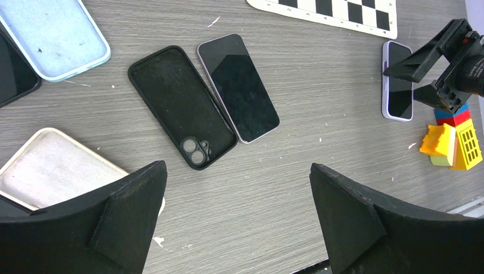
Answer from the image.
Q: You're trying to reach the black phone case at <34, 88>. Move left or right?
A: left
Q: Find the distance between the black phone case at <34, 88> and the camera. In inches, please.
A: 9.9 in
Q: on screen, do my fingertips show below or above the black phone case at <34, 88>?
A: below
